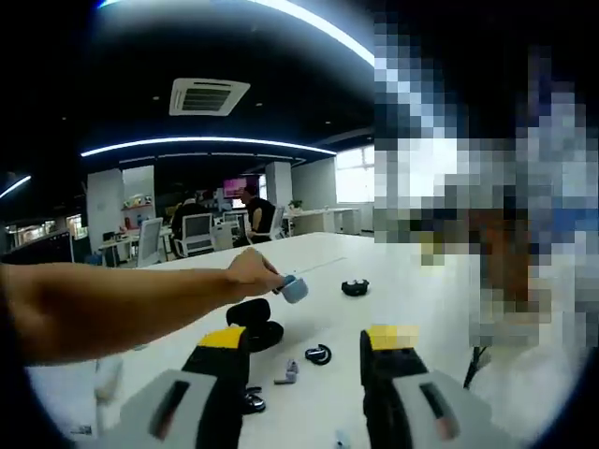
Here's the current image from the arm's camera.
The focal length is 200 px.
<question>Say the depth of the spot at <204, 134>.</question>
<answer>3213mm.</answer>
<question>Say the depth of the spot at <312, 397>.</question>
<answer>204mm.</answer>
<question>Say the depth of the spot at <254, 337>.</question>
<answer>334mm.</answer>
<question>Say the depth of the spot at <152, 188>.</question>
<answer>2845mm.</answer>
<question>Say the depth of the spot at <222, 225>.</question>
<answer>3077mm.</answer>
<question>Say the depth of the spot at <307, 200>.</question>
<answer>6481mm.</answer>
